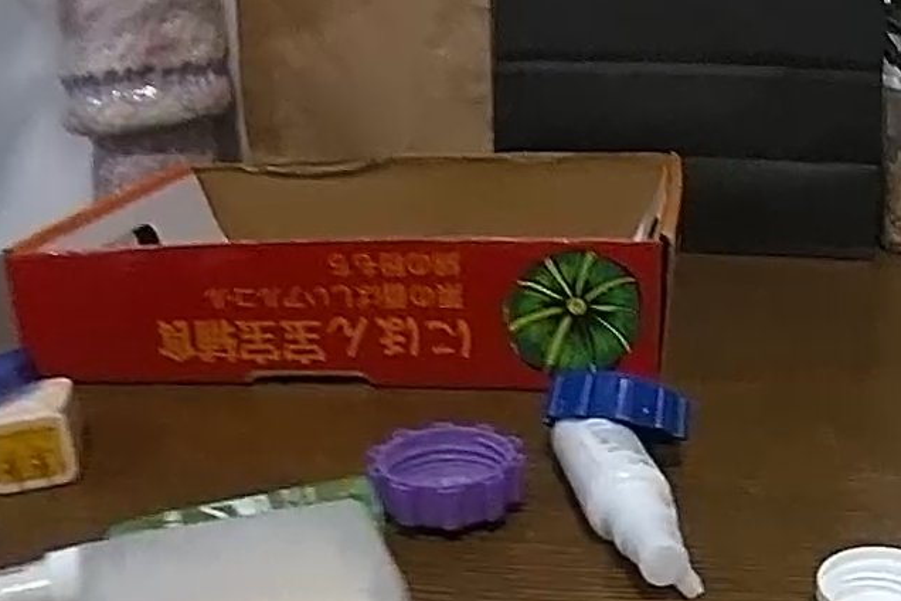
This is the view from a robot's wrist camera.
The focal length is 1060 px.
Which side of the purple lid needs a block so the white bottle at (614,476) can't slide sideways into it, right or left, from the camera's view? Right
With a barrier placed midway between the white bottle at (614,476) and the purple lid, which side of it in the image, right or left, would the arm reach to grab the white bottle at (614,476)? Right
